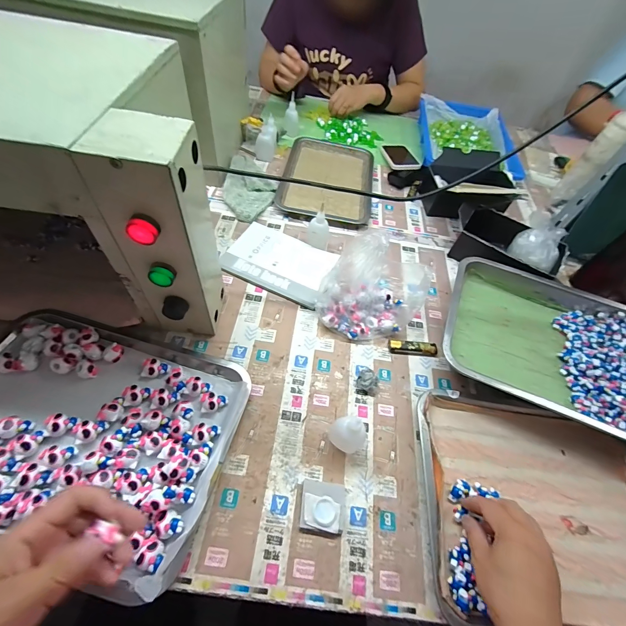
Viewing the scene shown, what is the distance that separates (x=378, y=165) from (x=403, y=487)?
735 mm

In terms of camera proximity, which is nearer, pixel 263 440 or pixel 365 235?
pixel 263 440

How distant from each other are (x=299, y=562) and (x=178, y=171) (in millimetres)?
418

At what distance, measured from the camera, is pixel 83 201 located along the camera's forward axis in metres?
0.29

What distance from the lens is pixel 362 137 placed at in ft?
2.82

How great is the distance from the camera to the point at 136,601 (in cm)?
28.6

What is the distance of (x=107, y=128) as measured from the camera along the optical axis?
275 millimetres

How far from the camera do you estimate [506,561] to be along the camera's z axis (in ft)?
0.93

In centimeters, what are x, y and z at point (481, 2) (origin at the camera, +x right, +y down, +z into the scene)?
(93.9, -172.7, 172.7)

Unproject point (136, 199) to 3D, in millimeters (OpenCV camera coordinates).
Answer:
(-166, -107, 292)

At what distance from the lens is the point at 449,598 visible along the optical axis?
318 millimetres

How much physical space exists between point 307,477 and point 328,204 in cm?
54.1

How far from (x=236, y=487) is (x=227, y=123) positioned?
69.4 centimetres

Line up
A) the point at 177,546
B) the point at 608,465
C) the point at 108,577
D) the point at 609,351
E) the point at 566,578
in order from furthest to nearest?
the point at 609,351 → the point at 608,465 → the point at 566,578 → the point at 177,546 → the point at 108,577

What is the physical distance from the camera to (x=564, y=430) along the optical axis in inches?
17.78

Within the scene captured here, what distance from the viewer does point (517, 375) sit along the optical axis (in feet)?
1.63

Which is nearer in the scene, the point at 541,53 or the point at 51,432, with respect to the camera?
the point at 51,432

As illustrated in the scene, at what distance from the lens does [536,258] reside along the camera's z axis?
1.811ft

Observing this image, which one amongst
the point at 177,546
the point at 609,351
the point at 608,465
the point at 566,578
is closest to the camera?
the point at 177,546

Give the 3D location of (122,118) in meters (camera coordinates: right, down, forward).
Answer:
(-0.178, -0.182, 0.290)

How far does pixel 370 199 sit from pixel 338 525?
0.61 meters

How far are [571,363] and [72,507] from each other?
2.149 feet

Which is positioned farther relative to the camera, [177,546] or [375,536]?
[375,536]
